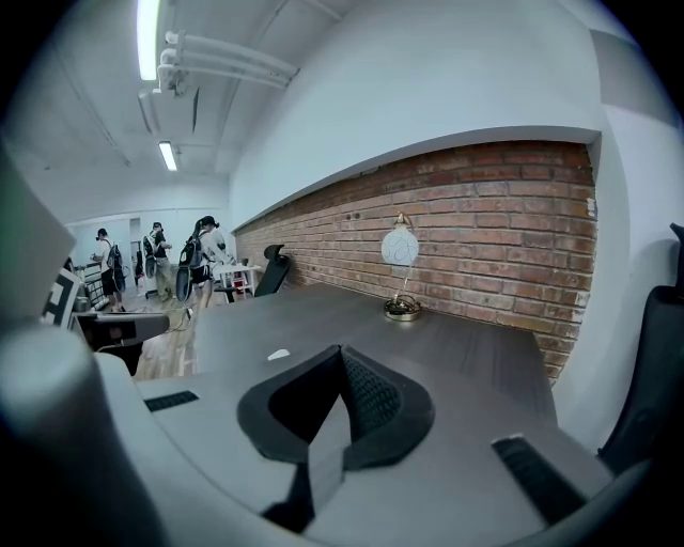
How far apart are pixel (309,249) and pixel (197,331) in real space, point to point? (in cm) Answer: 94.8 cm
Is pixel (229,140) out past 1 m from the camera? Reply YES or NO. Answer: YES
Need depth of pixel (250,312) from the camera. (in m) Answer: 0.647 m
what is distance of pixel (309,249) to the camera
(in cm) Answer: 127.1 cm
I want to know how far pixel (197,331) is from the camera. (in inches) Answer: 17.7 in
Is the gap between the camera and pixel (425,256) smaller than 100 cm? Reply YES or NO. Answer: YES
